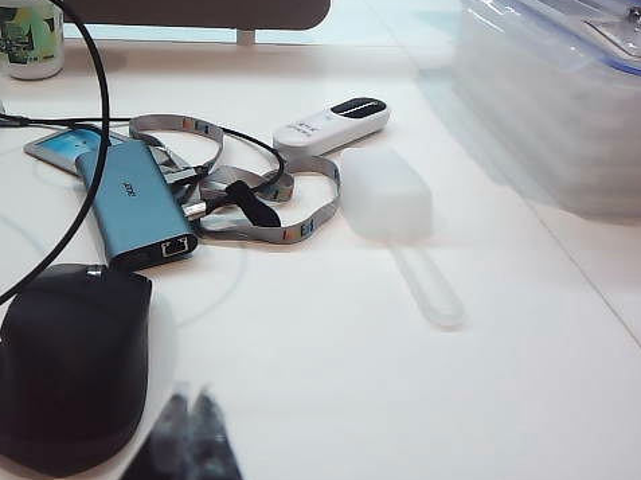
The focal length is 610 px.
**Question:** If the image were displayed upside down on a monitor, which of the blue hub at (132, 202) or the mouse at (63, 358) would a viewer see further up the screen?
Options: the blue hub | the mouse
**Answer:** the mouse

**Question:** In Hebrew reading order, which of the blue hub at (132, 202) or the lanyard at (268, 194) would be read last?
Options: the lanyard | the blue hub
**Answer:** the blue hub

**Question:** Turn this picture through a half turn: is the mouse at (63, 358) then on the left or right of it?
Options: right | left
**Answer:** right

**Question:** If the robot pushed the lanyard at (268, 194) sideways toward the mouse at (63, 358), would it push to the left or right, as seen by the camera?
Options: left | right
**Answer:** left

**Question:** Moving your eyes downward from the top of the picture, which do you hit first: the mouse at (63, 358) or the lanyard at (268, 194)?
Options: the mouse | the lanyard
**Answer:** the lanyard

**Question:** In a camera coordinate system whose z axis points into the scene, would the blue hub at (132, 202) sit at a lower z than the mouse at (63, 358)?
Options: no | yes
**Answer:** no

